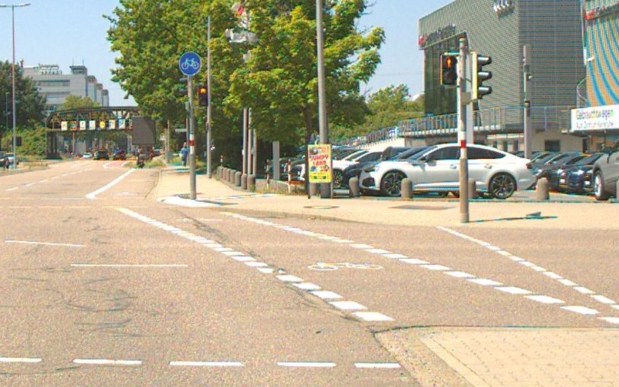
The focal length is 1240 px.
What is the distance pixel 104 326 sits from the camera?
393 inches

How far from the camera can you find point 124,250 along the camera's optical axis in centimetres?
1667

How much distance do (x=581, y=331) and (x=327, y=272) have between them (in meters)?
4.40

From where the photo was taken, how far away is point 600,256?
1621cm

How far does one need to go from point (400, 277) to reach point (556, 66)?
65.7 metres

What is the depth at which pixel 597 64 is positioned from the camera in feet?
208

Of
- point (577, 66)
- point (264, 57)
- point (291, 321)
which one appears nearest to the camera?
point (291, 321)

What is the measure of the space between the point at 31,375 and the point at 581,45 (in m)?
72.6

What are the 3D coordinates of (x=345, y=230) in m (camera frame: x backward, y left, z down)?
(-20.71, -0.59, 0.58)

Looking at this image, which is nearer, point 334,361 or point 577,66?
point 334,361

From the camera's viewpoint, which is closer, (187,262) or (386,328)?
(386,328)

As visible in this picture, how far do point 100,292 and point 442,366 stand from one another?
4.56 m

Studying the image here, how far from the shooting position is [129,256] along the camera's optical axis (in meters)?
15.7

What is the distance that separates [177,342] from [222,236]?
10.1 meters

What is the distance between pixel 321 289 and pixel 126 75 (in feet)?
215

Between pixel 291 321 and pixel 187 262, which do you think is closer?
pixel 291 321

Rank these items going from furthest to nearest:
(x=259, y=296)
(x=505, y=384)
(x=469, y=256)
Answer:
(x=469, y=256) > (x=259, y=296) > (x=505, y=384)

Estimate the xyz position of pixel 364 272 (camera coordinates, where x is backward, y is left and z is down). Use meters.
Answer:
(-14.06, -0.61, 0.85)

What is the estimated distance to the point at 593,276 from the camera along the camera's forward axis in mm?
13906

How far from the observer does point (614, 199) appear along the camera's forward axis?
26.8 m

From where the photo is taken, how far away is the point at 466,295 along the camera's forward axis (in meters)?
12.3

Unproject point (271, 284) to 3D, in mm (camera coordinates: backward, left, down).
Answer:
(-12881, 396, 896)

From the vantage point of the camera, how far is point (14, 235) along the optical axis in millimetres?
19535
